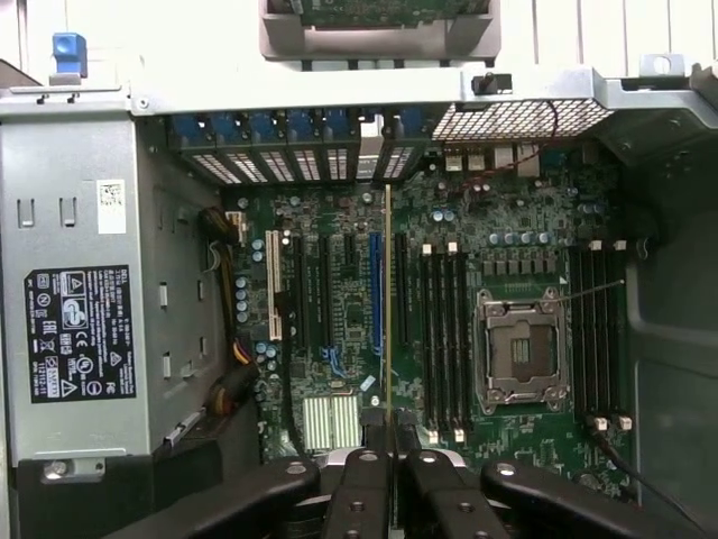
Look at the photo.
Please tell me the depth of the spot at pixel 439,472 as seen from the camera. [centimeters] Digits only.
9.8
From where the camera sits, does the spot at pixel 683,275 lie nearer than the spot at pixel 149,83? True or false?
False
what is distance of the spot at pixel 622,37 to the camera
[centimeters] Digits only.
38.2
